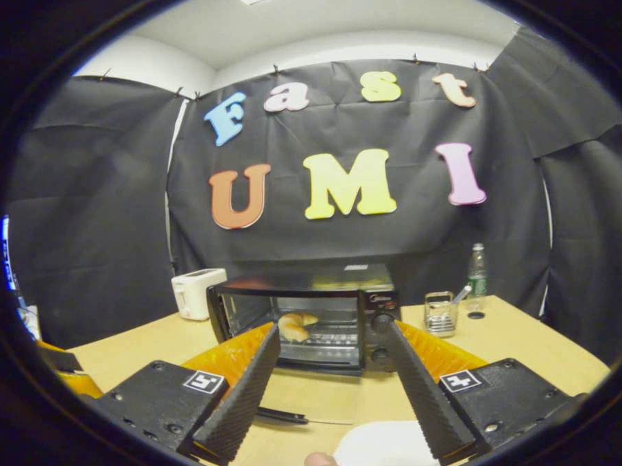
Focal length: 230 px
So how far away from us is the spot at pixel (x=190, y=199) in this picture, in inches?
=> 39.5 in
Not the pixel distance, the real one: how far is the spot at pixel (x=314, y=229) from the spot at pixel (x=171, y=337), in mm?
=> 686 mm
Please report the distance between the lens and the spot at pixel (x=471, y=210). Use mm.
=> 702 mm
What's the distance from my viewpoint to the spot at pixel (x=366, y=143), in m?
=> 0.863 m
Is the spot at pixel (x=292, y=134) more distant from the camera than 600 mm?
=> yes
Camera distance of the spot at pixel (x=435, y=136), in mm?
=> 772 mm
